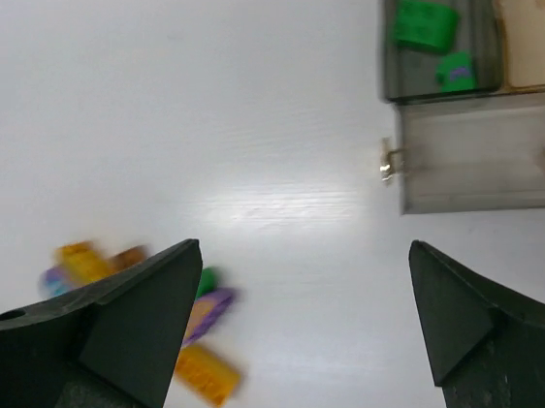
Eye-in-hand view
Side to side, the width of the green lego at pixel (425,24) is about 4.8 centimeters.
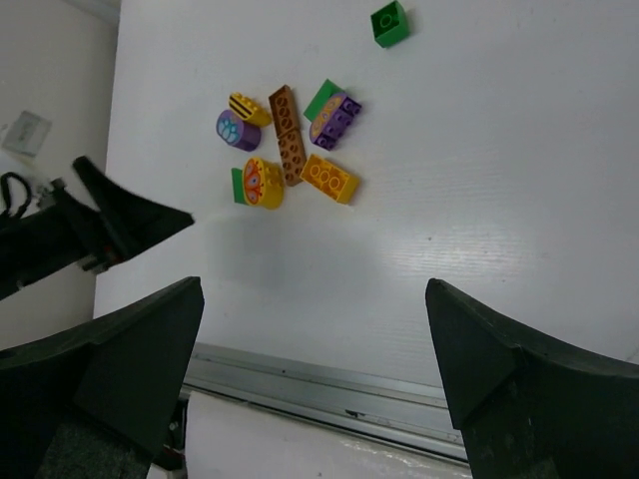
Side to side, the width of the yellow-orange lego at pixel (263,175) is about 4.9 centimeters.
